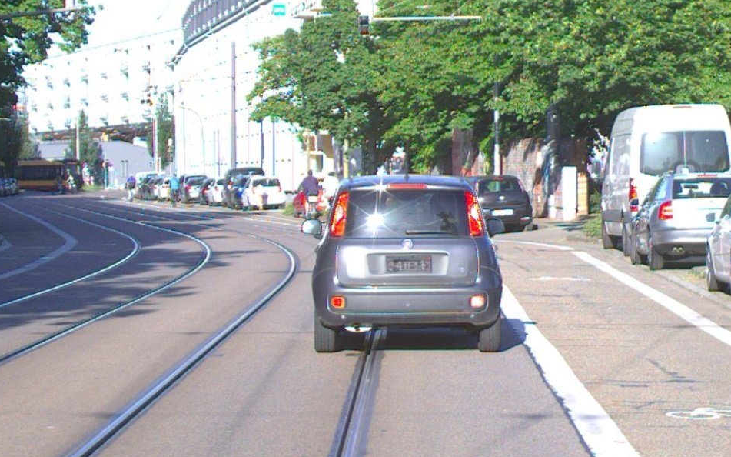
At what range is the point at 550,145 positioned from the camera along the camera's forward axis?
3060 inches

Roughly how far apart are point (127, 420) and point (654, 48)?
3623 centimetres

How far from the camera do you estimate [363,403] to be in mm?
18000

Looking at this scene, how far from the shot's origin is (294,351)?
23.3 m

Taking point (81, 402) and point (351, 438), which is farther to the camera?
point (81, 402)

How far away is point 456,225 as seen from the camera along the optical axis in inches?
855

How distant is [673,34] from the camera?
179 ft

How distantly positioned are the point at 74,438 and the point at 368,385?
422cm

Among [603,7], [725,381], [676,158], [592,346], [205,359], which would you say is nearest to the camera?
[725,381]

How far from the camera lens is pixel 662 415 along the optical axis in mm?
17480

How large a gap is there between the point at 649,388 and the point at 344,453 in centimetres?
536

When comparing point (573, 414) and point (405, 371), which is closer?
point (573, 414)

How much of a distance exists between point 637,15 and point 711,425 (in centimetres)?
3623

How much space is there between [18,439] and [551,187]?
204ft

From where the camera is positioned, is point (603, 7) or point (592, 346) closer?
point (592, 346)

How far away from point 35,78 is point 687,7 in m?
29.0

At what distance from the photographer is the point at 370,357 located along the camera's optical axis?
22505 millimetres

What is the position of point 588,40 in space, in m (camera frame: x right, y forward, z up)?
(4.63, 54.72, 3.89)

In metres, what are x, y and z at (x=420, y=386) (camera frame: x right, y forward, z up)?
(0.41, 19.53, -1.16)

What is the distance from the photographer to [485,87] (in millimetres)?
76032

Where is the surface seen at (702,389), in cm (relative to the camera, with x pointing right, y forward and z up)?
(252, 1965, -120)

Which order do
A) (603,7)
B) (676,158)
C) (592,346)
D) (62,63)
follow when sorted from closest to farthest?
(592,346), (676,158), (603,7), (62,63)

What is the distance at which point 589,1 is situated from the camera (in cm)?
5514
